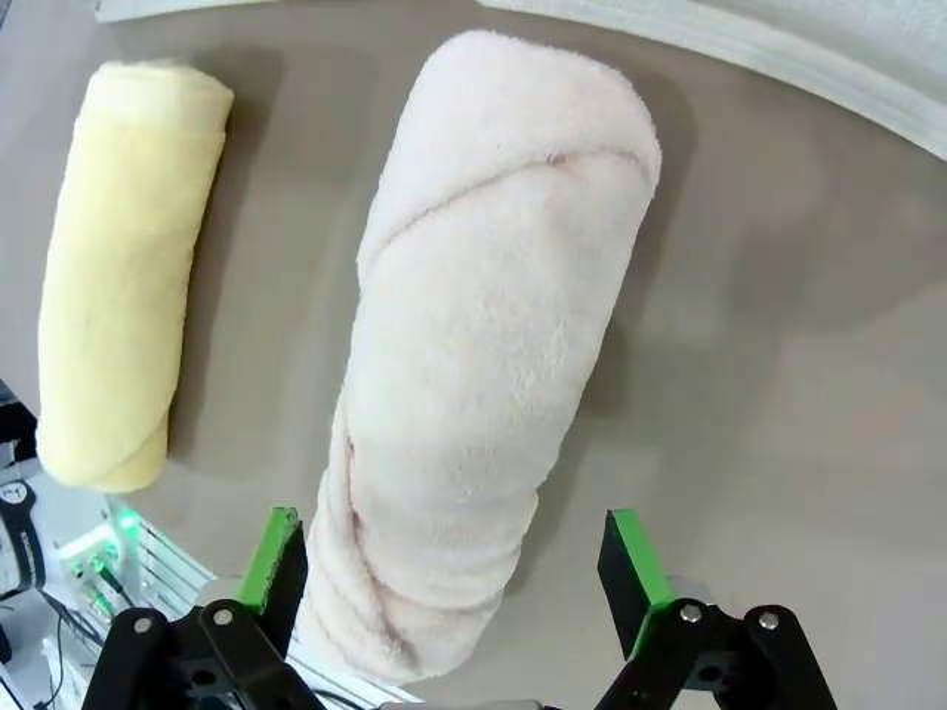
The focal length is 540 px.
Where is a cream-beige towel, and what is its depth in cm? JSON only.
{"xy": [489, 340], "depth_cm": 13.2}
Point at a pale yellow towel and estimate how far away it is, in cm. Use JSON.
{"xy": [127, 266], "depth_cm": 20.0}
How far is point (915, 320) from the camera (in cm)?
14.4
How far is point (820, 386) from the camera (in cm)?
16.2
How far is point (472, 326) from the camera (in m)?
0.131
